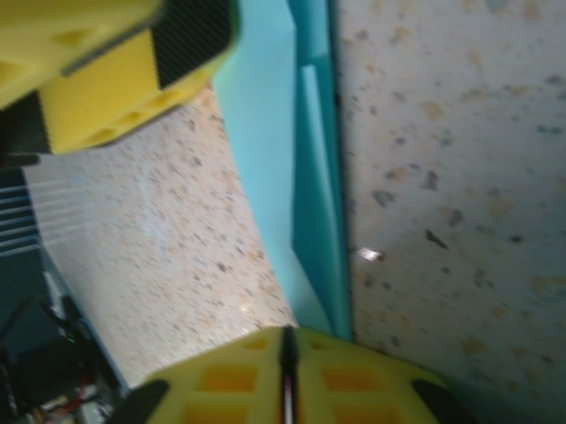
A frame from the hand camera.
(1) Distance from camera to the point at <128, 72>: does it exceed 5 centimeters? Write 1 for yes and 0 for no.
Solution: 1
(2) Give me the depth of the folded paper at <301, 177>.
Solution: 7.5 centimeters
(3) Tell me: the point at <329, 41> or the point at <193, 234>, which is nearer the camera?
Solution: the point at <329, 41>
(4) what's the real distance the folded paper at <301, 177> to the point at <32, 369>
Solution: 42.7 centimeters
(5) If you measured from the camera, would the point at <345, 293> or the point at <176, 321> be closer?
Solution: the point at <345, 293>
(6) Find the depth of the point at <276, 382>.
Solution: 6.2 centimeters
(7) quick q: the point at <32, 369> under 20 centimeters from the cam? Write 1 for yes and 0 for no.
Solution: 0
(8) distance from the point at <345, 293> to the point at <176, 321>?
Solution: 11.9 centimeters
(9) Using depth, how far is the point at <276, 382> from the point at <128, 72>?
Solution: 7.8 centimeters
